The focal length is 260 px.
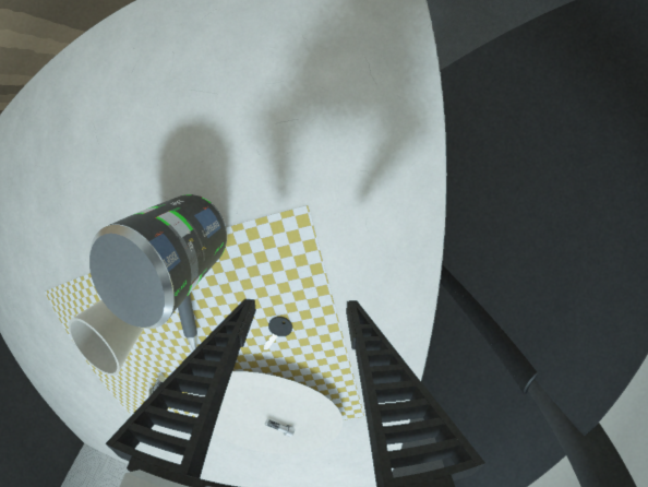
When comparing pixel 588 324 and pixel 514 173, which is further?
pixel 514 173

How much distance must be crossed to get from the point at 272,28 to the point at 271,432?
0.528m

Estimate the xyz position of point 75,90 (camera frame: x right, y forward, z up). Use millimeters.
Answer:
(-295, 166, 188)

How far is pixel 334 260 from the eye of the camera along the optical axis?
0.241 metres

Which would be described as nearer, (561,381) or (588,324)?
(588,324)

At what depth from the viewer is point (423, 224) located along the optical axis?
0.231 meters

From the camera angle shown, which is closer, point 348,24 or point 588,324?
point 348,24

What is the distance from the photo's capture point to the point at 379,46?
6.93 inches

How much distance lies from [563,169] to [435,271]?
10.45 inches

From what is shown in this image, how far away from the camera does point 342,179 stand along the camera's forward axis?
0.711 ft

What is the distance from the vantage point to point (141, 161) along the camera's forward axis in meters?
0.204

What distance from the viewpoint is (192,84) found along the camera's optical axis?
18.3 centimetres

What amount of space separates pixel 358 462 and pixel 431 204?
516 mm

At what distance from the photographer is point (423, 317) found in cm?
26.6

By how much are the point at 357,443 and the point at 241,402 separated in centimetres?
22.7

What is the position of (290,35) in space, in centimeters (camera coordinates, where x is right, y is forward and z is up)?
(-2.8, 17.2, 18.0)

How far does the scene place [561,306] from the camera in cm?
26.5
